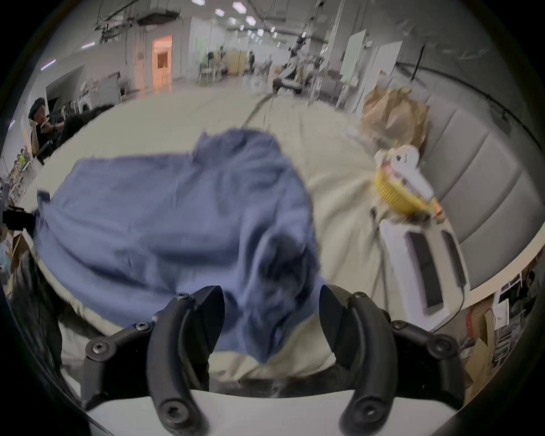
Measure the straight-line distance from point [342, 146] to point [291, 343]. Give it in millimetres. Tell me briefly.
=> About 476 millimeters, straight-line.
the depth at point [342, 146], in millimetres? Tell me briefly.
=> Estimated at 414 millimeters.
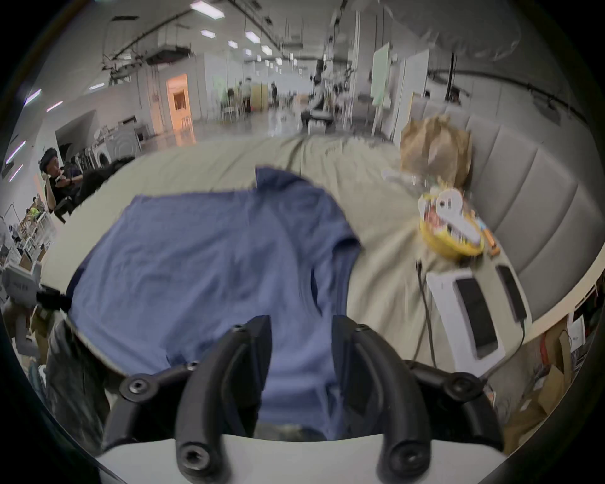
Measure the straight-line distance from point [440, 275] to point [181, 233]. Give it in millimetres. Tell me briefly.
=> About 526 millimeters, straight-line.
the depth at point [377, 97], in millimetres? Tell me briefly.
=> Estimated at 2640 millimeters.
